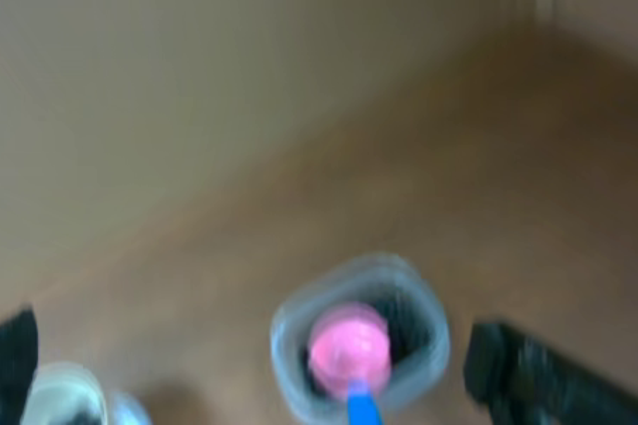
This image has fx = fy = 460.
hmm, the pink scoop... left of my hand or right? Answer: right
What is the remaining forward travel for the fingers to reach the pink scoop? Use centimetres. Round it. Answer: 26
